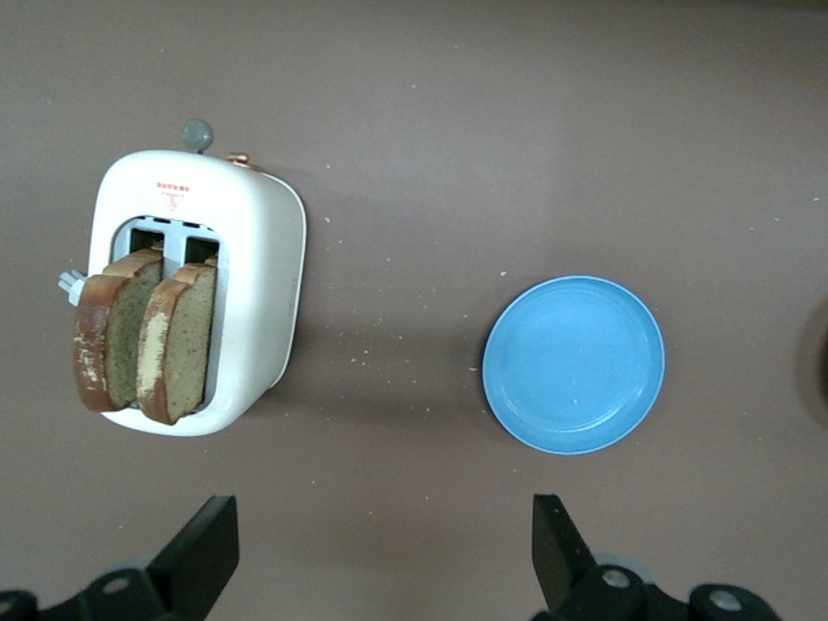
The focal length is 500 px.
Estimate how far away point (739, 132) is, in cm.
52.8
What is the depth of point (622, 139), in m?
0.53
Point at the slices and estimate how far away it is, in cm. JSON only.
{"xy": [144, 337], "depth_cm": 31.3}
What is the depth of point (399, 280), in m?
0.54
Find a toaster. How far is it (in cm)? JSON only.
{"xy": [265, 283], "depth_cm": 40.2}
